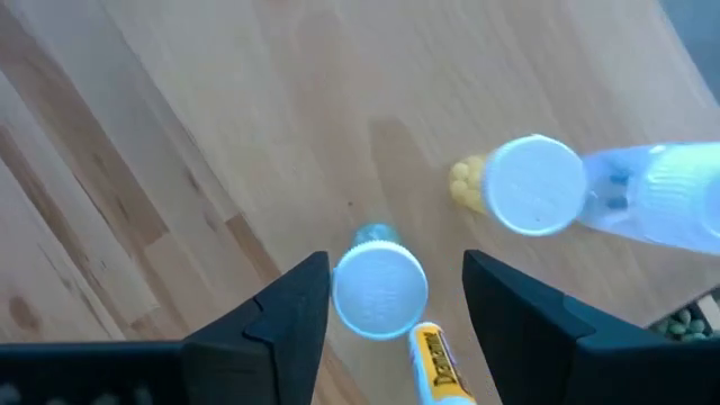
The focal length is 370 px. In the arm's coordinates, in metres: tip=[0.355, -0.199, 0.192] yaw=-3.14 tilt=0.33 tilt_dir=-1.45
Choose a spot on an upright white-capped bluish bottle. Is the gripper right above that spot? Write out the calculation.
Upright white-capped bluish bottle: pixel (380, 289)
Where the gripper would land: (402, 264)
Error right in the picture ≈ -0.006 m
Error up in the picture ≈ -0.005 m
Picture right, in the arm's axes = (cos(yaw), sin(yaw)) = (cos(-3.14), sin(-3.14)) = (-1.000, -0.002)
Picture up, in the arm's axes = (-sin(yaw), cos(yaw)) = (0.002, -1.000)
Move = error right × picture right + error up × picture up = -0.006 × (-1.000, -0.002) + (-0.005) × (0.002, -1.000) = (0.006, 0.005) m
Goal = tip + move = (0.355, -0.199) + (0.006, 0.005) = (0.361, -0.194) m
Length of the move = √(0.006² + 0.005²) = 0.008 m
Lined up (within 0.02 m)? 0.008 < 0.02, so yes
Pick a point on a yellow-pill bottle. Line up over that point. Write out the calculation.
Yellow-pill bottle: pixel (534, 185)
Where the gripper would land: (402, 264)
Error right in the picture ≈ 0.034 m
Error up in the picture ≈ 0.023 m
Picture right, in the arm's axes = (cos(yaw), sin(yaw)) = (cos(-3.14), sin(-3.14)) = (-1.000, -0.002)
Picture up, in the arm's axes = (-sin(yaw), cos(yaw)) = (0.002, -1.000)
Move = error right × picture right + error up × picture up = 0.034 × (-1.000, -0.002) + 0.023 × (0.002, -1.000) = (-0.034, -0.023) m
Goal = tip + move = (0.355, -0.199) + (-0.034, -0.023) = (0.321, -0.222) m
Length of the move = √((-0.034)² + (-0.023)²) = 0.041 m
Lined up to begin with (within 0.02 m)? 0.041 ≥ 0.02, so no
